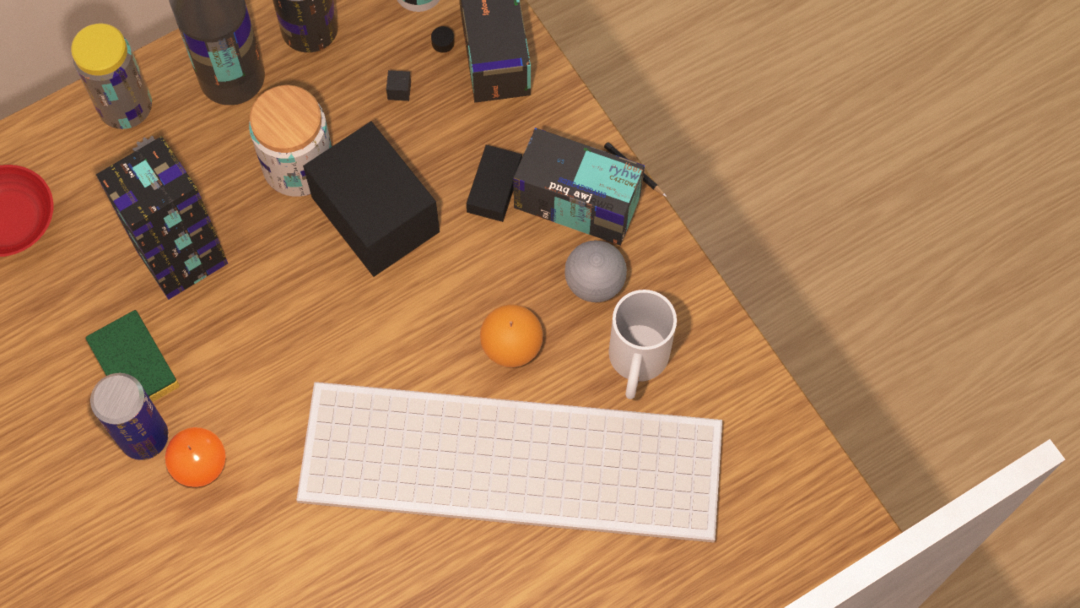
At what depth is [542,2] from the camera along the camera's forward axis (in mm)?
2786

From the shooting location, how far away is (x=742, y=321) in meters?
1.921

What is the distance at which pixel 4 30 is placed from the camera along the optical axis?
7.690 ft

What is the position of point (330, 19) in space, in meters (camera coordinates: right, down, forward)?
(-0.237, -0.321, 1.998)

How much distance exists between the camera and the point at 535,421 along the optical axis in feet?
6.104

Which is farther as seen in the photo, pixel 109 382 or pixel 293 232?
pixel 293 232

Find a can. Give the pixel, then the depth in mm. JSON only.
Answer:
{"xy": [129, 416], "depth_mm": 1740}

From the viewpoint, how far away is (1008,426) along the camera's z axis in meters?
2.535

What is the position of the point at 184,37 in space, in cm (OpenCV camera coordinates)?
(-38.1, -28.5, 189.7)

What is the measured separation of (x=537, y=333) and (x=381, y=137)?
273 mm

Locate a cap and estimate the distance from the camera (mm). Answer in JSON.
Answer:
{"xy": [442, 39], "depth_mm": 2028}

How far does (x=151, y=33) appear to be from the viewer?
2.537 metres

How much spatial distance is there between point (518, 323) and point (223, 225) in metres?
0.361

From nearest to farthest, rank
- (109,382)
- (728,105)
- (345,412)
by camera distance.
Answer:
(109,382) < (345,412) < (728,105)

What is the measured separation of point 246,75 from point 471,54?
25.1 centimetres

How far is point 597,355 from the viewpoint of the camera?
190.5cm

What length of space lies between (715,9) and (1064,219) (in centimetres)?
62.4

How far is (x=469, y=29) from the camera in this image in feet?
6.461
